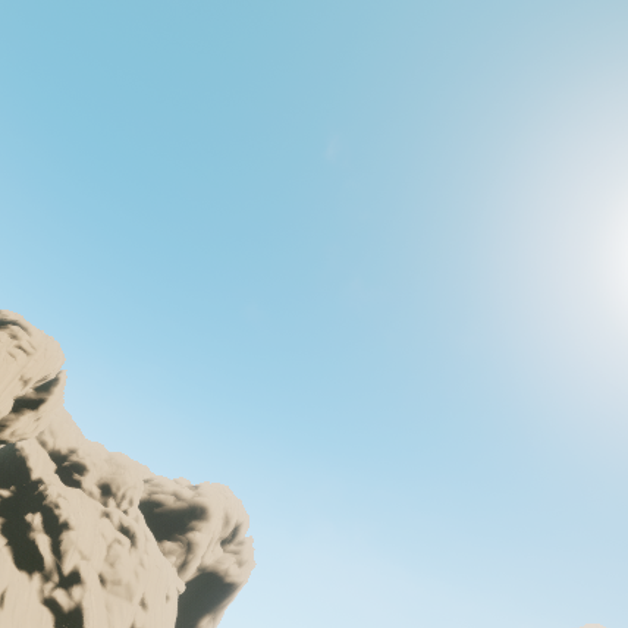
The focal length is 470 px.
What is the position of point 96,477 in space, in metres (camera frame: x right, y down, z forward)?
(-30.80, 22.61, 64.87)

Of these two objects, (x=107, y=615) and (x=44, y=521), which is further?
(x=44, y=521)

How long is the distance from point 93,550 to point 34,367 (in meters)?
23.1

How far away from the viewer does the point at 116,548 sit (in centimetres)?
5584

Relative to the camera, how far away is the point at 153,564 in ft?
190

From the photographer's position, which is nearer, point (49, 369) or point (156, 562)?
point (49, 369)

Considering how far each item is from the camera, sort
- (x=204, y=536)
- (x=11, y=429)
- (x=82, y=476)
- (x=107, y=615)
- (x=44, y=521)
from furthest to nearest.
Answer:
(x=204, y=536), (x=82, y=476), (x=44, y=521), (x=107, y=615), (x=11, y=429)

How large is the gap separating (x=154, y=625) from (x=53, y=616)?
13.3m

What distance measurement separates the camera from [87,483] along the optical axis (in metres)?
63.0

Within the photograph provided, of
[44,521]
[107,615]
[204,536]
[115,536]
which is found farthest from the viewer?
[204,536]

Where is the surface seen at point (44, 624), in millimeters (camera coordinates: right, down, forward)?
(-25169, 28513, 43558)

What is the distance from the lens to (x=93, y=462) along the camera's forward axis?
6640cm

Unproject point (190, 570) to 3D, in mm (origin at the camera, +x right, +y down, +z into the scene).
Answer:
(-20428, 40668, 77075)

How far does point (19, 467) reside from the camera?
189 ft

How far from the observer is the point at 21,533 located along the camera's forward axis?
50.5m

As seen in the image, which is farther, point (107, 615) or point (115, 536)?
point (115, 536)

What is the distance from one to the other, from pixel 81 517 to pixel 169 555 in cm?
2224

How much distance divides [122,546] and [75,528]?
6.73 meters

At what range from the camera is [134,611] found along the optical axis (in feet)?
172

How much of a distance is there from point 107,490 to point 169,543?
15432 mm

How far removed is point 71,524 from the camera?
5262 centimetres

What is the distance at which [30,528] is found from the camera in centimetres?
5021

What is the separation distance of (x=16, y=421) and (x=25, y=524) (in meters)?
14.2
